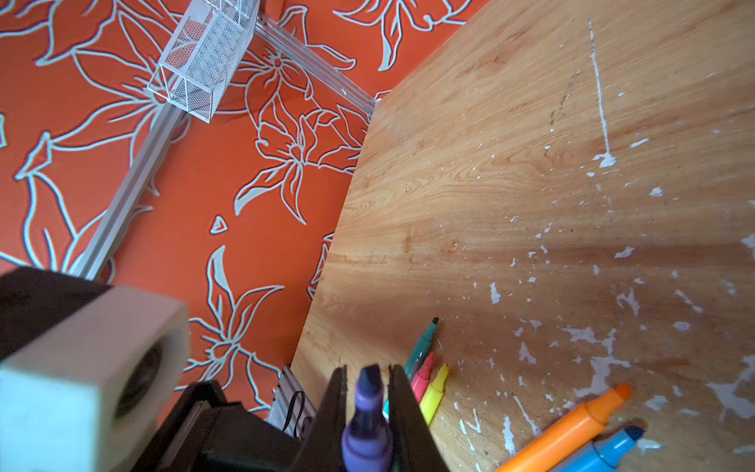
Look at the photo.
From the wrist camera, does the yellow pen @ <431, 400> show up left or right of the gripper? Use a full sentence.
Measured against the claw, the yellow pen @ <431, 400> lies right.

How far to the left or right of where the gripper is pointing is the blue pen @ <599, 456>? Use a full sentence.
Taken left-right from the claw, the blue pen @ <599, 456> is located 13.6cm right.

distance gripper fingertips→the purple pen @ <365, 441>? Use a full sentence.
The distance separating the purple pen @ <365, 441> from the fingertips is 3.3cm.

Determine which is closer to the fingertips between the orange pen @ <583, 423> and the green pen @ <423, 345>. Use a full sentence.
Of the green pen @ <423, 345> and the orange pen @ <583, 423>, the fingertips are closer to the orange pen.

How much more forward travel do the fingers need to be level with the yellow pen @ <431, 400>? Use a full sentence.
Depth-wise, along the approach, the yellow pen @ <431, 400> lies in front of the fingers by 9.9cm.

What advance is still needed to bring the fingertips level with the blue pen @ <599, 456>? Use a full sentence.
Counting only the direction the gripper points, the blue pen @ <599, 456> is ahead of the jaw tips by 1.9cm.

